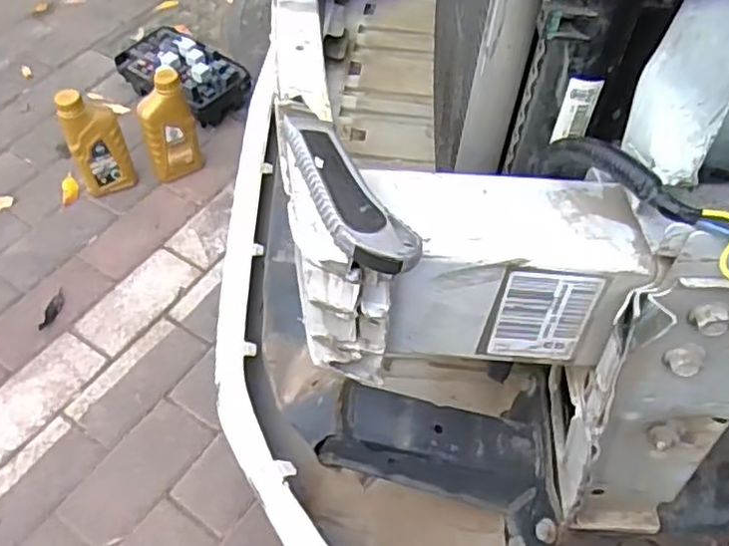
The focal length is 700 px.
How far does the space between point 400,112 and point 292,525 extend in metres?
0.61

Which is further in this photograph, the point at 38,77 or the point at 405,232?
the point at 38,77

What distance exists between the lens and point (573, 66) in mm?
406

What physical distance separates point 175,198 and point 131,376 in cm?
34.6

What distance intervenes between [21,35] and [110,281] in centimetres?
69.8

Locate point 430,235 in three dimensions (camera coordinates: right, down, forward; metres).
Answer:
(0.034, -0.019, 0.359)

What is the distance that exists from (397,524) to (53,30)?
1.29 meters

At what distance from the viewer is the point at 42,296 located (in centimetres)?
106.1

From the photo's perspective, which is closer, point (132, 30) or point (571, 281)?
point (571, 281)

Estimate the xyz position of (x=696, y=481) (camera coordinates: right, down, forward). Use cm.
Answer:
(27.1, 17.1, 57.7)

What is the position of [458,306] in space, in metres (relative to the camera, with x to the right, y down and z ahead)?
(0.052, 0.018, 0.387)

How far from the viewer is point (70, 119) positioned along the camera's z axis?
106.3 centimetres

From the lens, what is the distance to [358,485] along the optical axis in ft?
2.14

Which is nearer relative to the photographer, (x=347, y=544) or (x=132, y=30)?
(x=347, y=544)

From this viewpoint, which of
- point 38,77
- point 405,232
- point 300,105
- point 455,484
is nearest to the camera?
point 405,232

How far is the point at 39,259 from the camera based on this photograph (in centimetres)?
111.8

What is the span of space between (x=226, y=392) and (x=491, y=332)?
333mm

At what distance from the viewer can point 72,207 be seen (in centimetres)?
118.3

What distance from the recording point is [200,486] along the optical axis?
0.90 m

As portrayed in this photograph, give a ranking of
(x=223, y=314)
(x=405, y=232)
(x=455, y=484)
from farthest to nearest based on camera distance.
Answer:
(x=223, y=314)
(x=455, y=484)
(x=405, y=232)

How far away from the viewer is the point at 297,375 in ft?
1.93

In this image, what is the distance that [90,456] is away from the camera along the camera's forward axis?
921 millimetres

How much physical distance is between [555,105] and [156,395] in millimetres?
735
